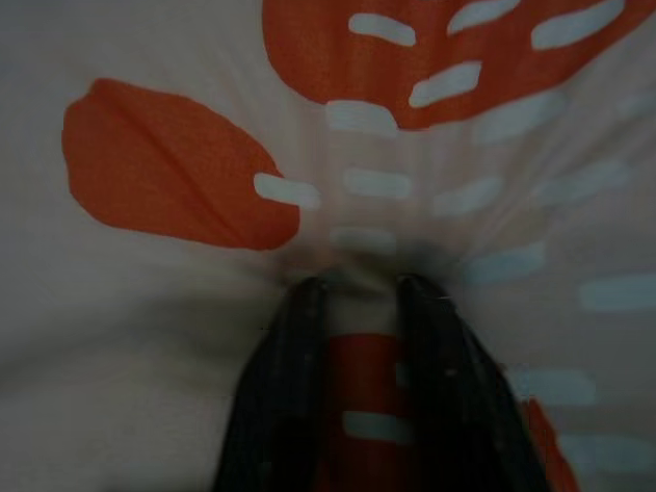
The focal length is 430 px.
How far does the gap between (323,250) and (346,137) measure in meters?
0.027

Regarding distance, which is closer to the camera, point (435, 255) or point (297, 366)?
point (297, 366)

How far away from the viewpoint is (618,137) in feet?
0.280

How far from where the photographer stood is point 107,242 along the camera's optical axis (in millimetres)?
113

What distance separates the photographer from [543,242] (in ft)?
0.307

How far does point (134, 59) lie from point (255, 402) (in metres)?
0.090

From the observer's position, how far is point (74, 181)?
0.366 ft

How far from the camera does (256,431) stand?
0.067 m

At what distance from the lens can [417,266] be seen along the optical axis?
0.098 metres

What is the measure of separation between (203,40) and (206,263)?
0.055 meters

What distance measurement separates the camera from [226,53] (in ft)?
0.342

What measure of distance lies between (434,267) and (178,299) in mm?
64

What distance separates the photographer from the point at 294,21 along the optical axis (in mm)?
99

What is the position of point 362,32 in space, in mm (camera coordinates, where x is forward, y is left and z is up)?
(98, -8, 49)

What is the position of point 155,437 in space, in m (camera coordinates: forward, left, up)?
(0.102, 0.041, -0.046)

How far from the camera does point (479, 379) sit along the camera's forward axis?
2.79 inches

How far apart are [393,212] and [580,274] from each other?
4.3 centimetres

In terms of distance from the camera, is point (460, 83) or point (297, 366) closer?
point (297, 366)

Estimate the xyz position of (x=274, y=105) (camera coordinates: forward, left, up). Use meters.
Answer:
(0.105, 0.013, 0.034)
